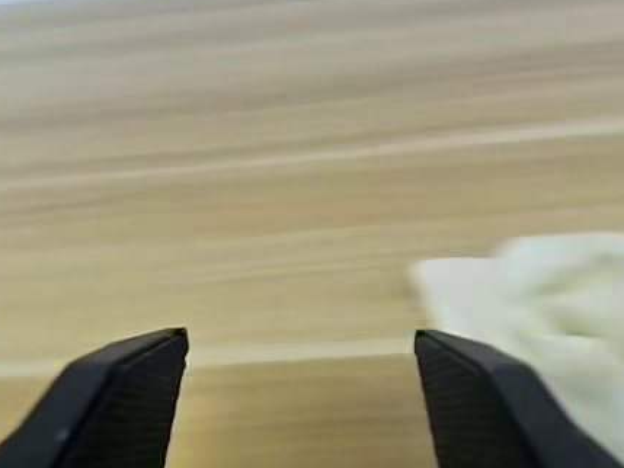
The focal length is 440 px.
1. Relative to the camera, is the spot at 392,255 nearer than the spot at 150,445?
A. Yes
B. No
B. No
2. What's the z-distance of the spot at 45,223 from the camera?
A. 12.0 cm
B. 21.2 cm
B. 21.2 cm
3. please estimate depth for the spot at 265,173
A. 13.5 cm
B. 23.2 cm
B. 23.2 cm
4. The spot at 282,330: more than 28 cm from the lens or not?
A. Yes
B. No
B. No
